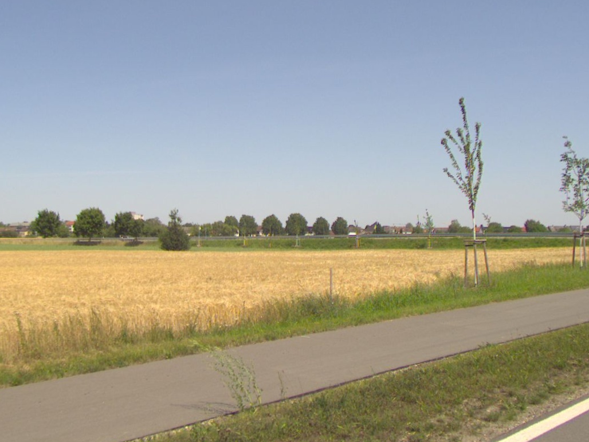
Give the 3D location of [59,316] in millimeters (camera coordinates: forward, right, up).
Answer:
(10293, -4453, -1738)

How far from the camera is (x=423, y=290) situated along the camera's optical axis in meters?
17.3

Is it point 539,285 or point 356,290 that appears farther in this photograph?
point 539,285

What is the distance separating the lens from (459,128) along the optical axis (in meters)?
20.3

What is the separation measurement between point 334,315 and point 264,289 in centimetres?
313

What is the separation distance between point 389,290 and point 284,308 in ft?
16.0

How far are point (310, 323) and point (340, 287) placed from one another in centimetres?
298

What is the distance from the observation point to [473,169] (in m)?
21.1

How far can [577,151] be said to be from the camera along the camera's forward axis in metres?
27.6

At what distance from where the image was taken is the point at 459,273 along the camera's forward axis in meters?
21.9

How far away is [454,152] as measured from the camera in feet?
68.9

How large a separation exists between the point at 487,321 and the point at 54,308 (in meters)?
9.20

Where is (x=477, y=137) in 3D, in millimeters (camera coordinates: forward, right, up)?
(22432, 6723, 2974)

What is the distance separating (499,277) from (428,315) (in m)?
10.2

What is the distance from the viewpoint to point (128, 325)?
35.4ft

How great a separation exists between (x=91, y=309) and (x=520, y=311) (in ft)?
33.2

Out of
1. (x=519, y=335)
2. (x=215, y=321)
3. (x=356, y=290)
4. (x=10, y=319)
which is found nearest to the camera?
(x=10, y=319)

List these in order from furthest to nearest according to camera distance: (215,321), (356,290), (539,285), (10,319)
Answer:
(539,285) > (356,290) > (215,321) > (10,319)

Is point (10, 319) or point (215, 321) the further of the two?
point (215, 321)

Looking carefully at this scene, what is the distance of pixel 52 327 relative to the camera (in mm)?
9666

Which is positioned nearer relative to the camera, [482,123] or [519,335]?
[519,335]

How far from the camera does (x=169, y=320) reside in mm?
11429

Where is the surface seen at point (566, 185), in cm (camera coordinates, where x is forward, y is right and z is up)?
(2798, 1228, 154)
